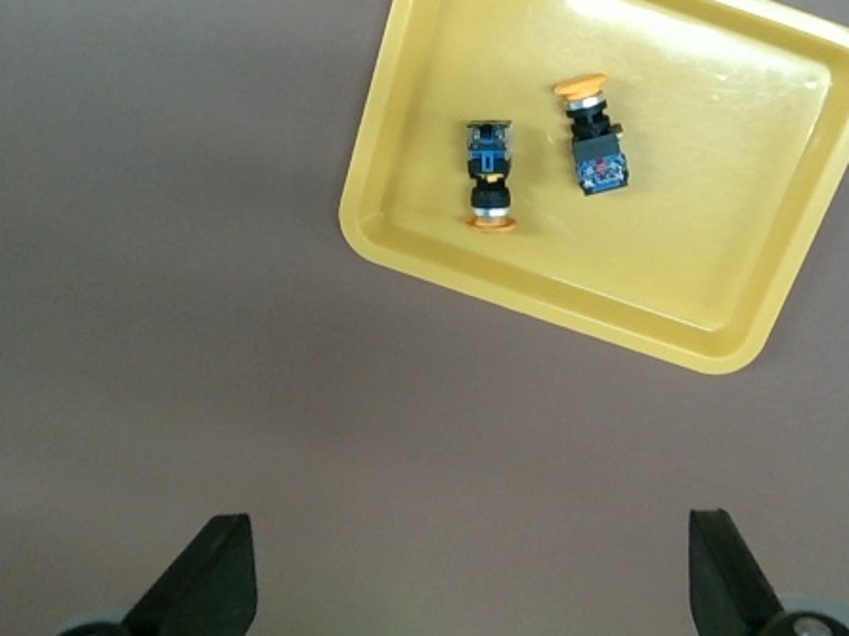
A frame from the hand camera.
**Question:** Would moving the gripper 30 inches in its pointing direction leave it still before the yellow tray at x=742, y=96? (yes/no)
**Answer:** no

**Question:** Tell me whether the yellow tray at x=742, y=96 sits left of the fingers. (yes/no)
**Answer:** no

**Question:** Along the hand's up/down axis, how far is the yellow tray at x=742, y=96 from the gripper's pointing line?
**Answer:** up by 5.1 inches

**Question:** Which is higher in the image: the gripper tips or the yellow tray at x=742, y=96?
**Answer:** the yellow tray at x=742, y=96

